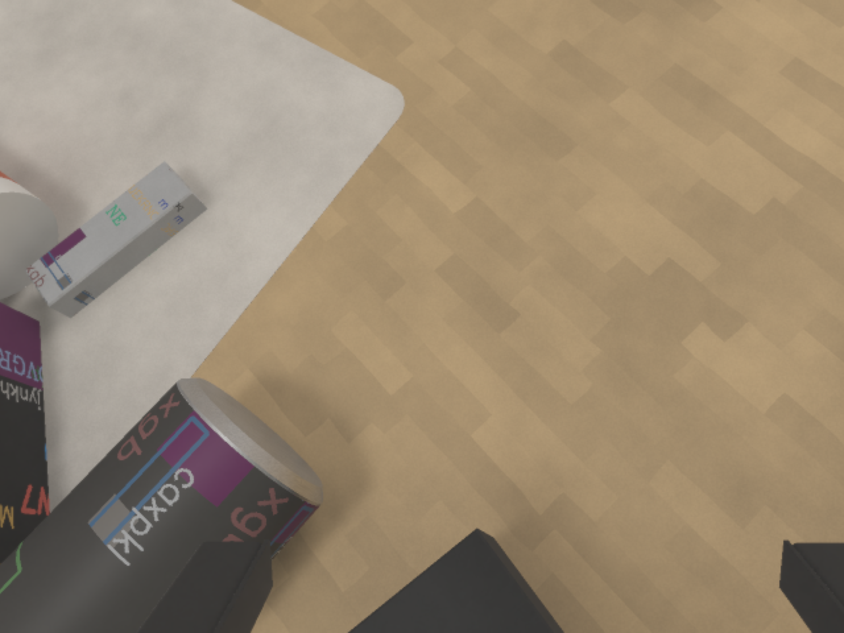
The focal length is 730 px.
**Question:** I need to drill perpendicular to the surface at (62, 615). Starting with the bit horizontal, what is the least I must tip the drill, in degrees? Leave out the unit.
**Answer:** 77

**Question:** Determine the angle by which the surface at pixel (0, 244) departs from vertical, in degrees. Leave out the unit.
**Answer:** 0

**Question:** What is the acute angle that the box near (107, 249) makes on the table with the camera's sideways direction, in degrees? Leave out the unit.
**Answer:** 40

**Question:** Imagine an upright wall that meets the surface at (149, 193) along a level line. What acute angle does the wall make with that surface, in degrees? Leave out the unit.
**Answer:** 90

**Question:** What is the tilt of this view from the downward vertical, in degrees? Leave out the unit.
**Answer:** 23

